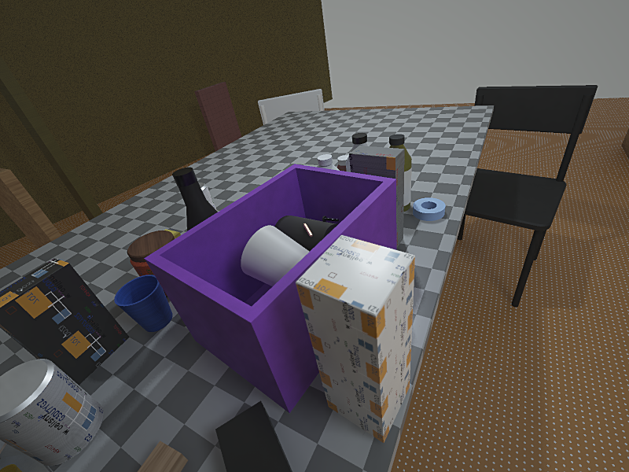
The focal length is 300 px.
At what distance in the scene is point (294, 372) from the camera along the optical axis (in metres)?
0.35

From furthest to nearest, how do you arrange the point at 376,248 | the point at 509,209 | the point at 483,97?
the point at 483,97 → the point at 509,209 → the point at 376,248

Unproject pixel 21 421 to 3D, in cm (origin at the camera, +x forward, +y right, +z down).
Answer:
(31.1, -29.9, 18.9)

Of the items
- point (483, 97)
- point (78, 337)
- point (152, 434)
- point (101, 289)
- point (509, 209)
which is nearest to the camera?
point (152, 434)

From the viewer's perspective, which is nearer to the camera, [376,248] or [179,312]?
[376,248]

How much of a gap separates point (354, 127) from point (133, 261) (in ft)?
3.23

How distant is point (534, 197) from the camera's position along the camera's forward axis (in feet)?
4.23

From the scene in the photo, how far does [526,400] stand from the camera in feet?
3.56

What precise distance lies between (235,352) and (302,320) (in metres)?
0.10

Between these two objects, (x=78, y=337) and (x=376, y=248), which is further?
(x=78, y=337)

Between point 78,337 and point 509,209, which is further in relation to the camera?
point 509,209

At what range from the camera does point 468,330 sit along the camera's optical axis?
4.417ft

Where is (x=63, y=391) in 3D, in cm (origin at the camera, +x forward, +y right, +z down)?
(34.5, -28.5, 17.6)

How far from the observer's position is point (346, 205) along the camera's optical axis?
522mm

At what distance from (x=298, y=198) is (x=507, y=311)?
1.30m

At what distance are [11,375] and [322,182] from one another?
1.544 feet

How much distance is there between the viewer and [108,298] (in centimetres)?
59.9

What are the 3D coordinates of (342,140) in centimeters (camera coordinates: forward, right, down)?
(114.0, 10.5, -35.8)

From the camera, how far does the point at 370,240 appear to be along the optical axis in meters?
0.43

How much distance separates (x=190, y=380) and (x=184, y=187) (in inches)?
10.73

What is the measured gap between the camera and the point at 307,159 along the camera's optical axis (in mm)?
1040

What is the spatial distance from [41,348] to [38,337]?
0.057 ft

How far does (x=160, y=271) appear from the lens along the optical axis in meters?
0.37
